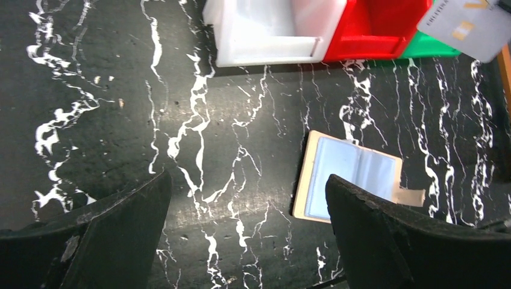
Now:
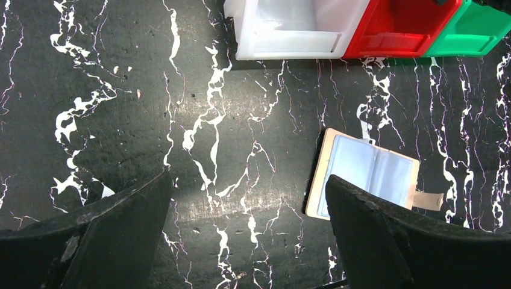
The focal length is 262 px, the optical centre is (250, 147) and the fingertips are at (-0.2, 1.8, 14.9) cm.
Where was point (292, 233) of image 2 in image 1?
[280, 235]
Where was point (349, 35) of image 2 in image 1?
[328, 40]
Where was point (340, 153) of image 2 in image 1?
[325, 154]
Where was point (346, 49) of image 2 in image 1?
[326, 53]
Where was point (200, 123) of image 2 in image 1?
[185, 130]
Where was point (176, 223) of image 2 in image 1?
[164, 230]
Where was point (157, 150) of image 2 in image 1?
[142, 158]
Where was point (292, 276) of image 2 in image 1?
[282, 277]
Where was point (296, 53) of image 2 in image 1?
[276, 58]
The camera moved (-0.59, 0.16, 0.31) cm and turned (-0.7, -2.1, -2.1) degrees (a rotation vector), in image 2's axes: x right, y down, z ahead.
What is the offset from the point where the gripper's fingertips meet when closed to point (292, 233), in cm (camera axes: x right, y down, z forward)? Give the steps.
Same point in image 1: (280, 235)
Lens distortion: small
With the camera's turn undone = (280, 235) rotated by (0.7, 2.1, 2.1) degrees = (286, 233)
Shift in x = 286 - 292 = -6 px, too small to triangulate
Depth ≈ 29.6 cm
Right of the camera = (x - centre x) * depth / focal length = (292 - 250) * 29.6 / 262 = 4.7 cm
Down from the camera = (y - centre y) * depth / focal length = (233 - 147) * 29.6 / 262 = 9.7 cm
From the fingertips = (right, down, depth) - fingertips = (4.7, 9.7, 29.6) - (-0.2, 1.8, 14.9) = (4.9, 7.9, 14.7) cm
Would closing now pinch that exact spot? no
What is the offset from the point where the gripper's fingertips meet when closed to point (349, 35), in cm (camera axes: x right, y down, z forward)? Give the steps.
Same point in image 1: (328, 40)
Lens distortion: small
With the camera's turn undone = (328, 40) rotated by (0.7, 2.1, 2.1) degrees = (343, 38)
Shift in x = 343 - 349 = -6 px, too small to triangulate
Depth ≈ 26.2 cm
Right of the camera = (x - centre x) * depth / focal length = (349 - 250) * 26.2 / 262 = 9.9 cm
Down from the camera = (y - centre y) * depth / focal length = (35 - 147) * 26.2 / 262 = -11.2 cm
From the fingertips = (right, down, depth) - fingertips = (9.9, -11.2, 26.2) - (-0.2, 1.8, 14.9) = (10.1, -13.0, 11.3) cm
Would closing now pinch that exact spot? no
